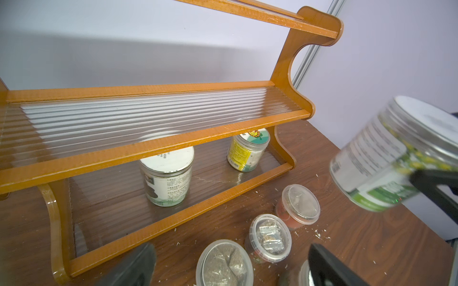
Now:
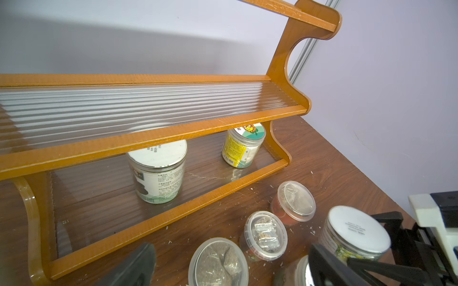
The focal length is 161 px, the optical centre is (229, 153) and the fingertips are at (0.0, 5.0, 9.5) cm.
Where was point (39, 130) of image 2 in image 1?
[61, 140]
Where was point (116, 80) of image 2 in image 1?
[128, 91]
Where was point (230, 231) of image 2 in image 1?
[236, 233]
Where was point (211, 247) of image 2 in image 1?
[217, 248]
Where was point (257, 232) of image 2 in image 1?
[262, 235]
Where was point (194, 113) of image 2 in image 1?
[201, 120]
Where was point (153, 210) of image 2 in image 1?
[162, 212]
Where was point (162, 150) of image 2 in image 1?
[171, 155]
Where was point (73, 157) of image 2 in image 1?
[92, 165]
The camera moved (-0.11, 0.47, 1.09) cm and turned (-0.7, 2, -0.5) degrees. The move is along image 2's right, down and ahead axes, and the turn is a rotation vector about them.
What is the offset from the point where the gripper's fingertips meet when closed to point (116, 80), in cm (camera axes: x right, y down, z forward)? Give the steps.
In image 1: (128, 91)
Lens distortion: small
Without the rotation = (128, 91) rotated by (0.7, -2, 0.5) degrees = (120, 86)
Parallax in y = 86 - 80 = 6 px, too small to triangulate
Depth ≈ 23.3 cm
Right of the camera ≈ -16.3 cm
Down from the camera ≈ -10.0 cm
Offset = (right, down, depth) - fingertips = (-16.3, -10.0, 23.3) - (0.0, 5.0, 9.5) = (-16.3, -15.0, 13.8) cm
Between the fingers? no
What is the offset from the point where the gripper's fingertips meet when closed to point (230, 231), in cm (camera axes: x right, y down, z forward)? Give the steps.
In image 1: (236, 233)
Lens distortion: small
Without the rotation = (236, 233) rotated by (0.7, -2, 0.5) degrees = (230, 231)
Parallax in x = 230 - 230 = 0 px, too small to triangulate
Depth ≈ 30.2 cm
Right of the camera ≈ 0.3 cm
Down from the camera ≈ 13.7 cm
Offset = (right, down, depth) - fingertips = (0.3, 13.7, 30.2) - (0.0, 5.0, 9.5) = (0.3, 8.7, 20.7) cm
Between the fingers? no
